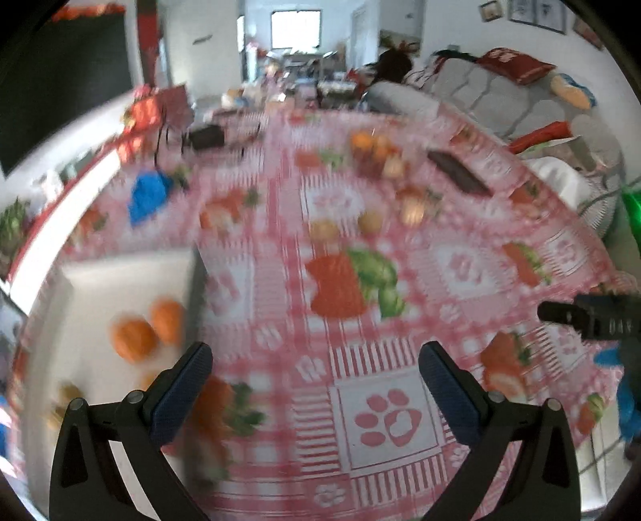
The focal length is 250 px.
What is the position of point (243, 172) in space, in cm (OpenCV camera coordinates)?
(-10.6, -15.3, 33.8)

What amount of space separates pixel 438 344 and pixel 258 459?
0.130 m

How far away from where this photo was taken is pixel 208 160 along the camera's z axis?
377mm

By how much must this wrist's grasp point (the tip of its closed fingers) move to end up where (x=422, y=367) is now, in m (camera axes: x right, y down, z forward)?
(0.050, 0.009, -0.030)

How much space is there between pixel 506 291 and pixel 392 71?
2803 mm

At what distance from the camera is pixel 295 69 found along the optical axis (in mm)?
4022

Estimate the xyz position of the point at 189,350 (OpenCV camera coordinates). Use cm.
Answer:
(-5.3, 3.2, 9.1)

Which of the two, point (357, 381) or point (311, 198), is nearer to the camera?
point (357, 381)

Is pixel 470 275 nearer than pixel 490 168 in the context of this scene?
Yes

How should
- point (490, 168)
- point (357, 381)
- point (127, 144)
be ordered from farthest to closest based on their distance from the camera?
point (127, 144) → point (490, 168) → point (357, 381)

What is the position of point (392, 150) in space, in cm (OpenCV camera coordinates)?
(12.0, -18.7, 33.0)

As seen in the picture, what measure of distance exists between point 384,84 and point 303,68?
3602 mm

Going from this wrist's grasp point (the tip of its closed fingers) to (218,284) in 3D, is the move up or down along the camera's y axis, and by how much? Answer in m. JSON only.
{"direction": "up", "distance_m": 0.025}

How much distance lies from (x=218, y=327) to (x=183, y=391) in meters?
0.114

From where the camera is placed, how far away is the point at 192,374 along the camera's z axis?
0.278ft

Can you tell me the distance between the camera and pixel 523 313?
0.193 m

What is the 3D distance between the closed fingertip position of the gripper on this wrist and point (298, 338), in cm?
5.4

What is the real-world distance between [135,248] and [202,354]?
23.3 centimetres

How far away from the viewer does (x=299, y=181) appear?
321 mm

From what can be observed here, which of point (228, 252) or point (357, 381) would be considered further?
point (228, 252)

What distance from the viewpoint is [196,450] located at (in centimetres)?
12.2

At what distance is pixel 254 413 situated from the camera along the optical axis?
14.4cm

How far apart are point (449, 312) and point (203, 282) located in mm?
222

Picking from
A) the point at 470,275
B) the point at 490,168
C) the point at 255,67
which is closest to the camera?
the point at 470,275

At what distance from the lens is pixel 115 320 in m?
0.176

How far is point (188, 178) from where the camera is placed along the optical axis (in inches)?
13.29

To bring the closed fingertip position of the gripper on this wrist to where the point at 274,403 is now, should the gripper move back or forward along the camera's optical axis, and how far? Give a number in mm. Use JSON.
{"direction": "forward", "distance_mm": 19}
